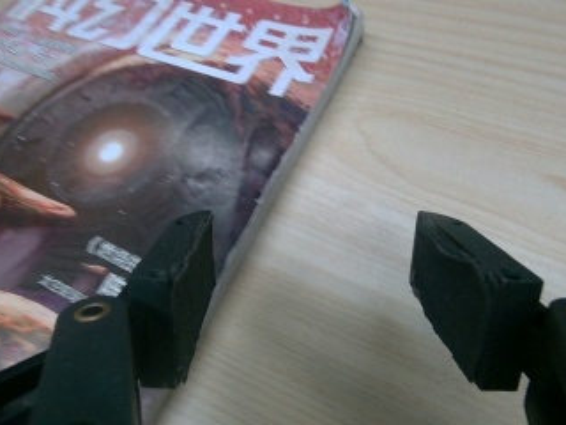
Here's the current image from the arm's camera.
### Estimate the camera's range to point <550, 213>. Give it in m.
Roughly 0.129 metres.

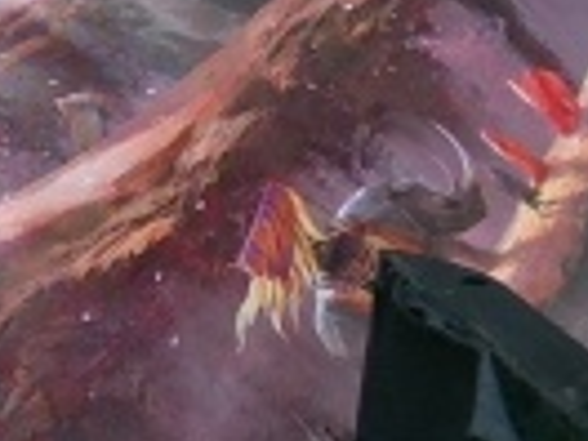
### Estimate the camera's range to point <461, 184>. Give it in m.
Roughly 0.136 metres.

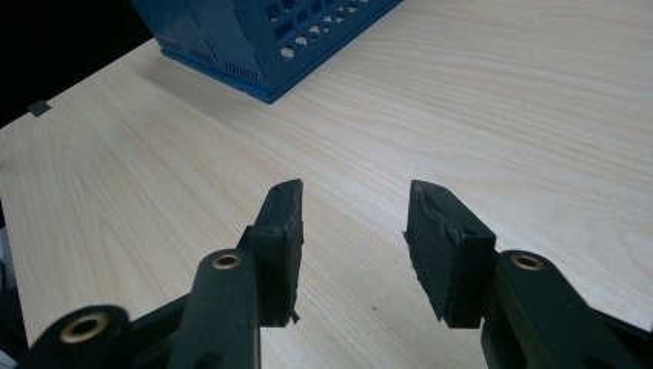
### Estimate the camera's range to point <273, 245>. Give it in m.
Roughly 0.071 metres.

